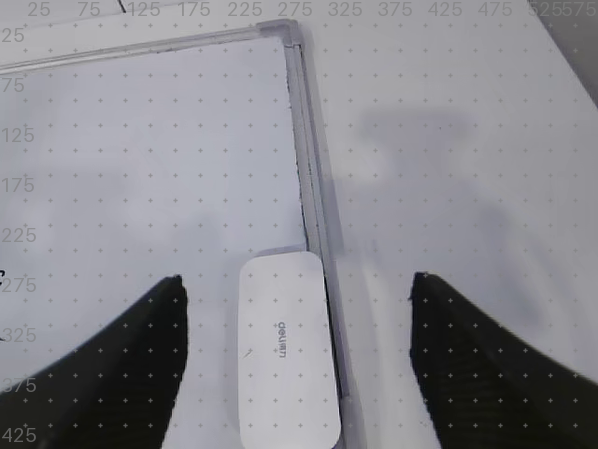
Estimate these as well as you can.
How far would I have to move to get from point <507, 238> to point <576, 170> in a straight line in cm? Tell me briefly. Looks like 9.0 cm.
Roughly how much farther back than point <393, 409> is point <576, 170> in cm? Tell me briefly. Looks like 8.0 cm.
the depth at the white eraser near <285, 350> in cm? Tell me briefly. Estimated at 28.8 cm.
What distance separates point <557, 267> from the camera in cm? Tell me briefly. About 34.0 cm.
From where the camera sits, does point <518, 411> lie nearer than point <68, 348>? Yes.
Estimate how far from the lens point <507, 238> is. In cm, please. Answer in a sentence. Point <507, 238> sits about 35.7 cm away.
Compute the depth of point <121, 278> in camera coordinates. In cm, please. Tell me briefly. About 37.0 cm from the camera.
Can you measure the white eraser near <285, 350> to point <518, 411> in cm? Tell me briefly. Straight line: 23.3 cm.
